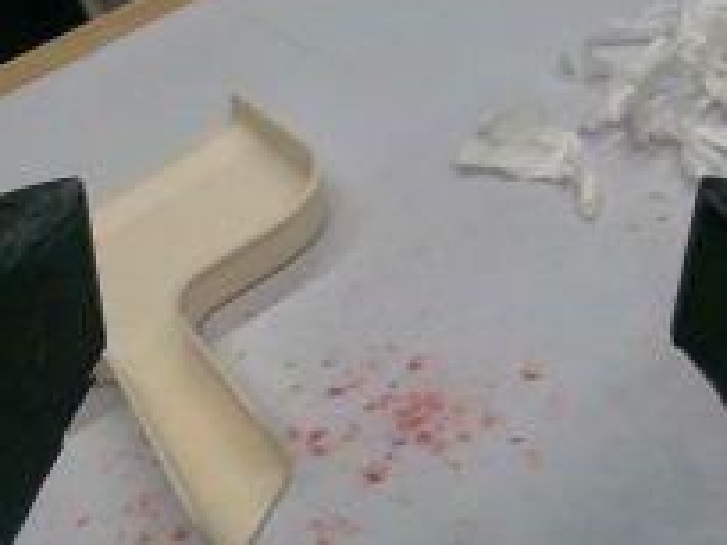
Q: How far apart, point to point, are the dustpan handle @ (208, 418) and the point at (600, 482)?
A. 10.8 centimetres
B. 22.0 centimetres
A: A
Q: camera to the dustpan handle @ (208, 418) distance pls
A. 47.5 centimetres
B. 22.3 centimetres
A: B
Q: nearer the camera? the point at (646, 414) or the point at (504, 304)
A. the point at (504, 304)
B. the point at (646, 414)
A: B
Q: What's the 3D distance the point at (504, 304) to the point at (646, 414)?
A. 2.5 centimetres
B. 5.4 centimetres
A: B
Q: how far away is the point at (518, 219) from the camera in this shot
A. 25.9 centimetres
B. 49.7 centimetres
A: A
Q: How far does the point at (600, 482) lie from the point of view of this shot?
A. 34.9 centimetres
B. 5.4 centimetres
C. 18.7 centimetres
D. 10.1 centimetres
A: C
Q: camera distance: the point at (539, 126) less than the point at (87, 37)?
A. Yes
B. No
A: A
Q: The point at (400, 532) is how far from the camera?
A. 18.9 centimetres
B. 39.5 centimetres
C. 82.5 centimetres
D. 172.4 centimetres
A: A
